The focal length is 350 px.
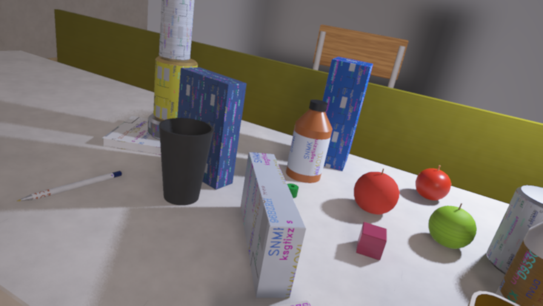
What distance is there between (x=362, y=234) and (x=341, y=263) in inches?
1.80

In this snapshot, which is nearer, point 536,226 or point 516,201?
point 536,226

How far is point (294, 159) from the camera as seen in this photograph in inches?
24.48

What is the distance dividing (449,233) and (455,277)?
0.059 meters

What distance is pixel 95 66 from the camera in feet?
4.164

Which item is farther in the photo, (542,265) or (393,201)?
(393,201)

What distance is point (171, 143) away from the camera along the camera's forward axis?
0.452m

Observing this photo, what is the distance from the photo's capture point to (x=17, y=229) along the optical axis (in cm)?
39.7

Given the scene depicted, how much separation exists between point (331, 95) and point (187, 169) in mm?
321

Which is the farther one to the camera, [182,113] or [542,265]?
[182,113]

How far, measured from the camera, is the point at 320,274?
0.411 m

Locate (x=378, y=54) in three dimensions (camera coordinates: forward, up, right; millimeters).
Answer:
(1699, 469, 513)

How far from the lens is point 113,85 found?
1.003 metres

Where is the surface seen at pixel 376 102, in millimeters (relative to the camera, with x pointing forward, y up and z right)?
(876, 125, 260)

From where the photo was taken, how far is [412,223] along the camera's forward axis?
21.92 inches

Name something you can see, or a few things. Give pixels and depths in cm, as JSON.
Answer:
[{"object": "cup", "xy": [183, 158], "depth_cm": 46.0}, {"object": "bottle", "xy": [309, 144], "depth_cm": 59.9}, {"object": "gear", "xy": [293, 189], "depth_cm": 56.0}, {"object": "box", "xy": [270, 227], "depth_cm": 32.9}]

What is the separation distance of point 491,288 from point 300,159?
1.055ft

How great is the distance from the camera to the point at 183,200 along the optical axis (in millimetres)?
492
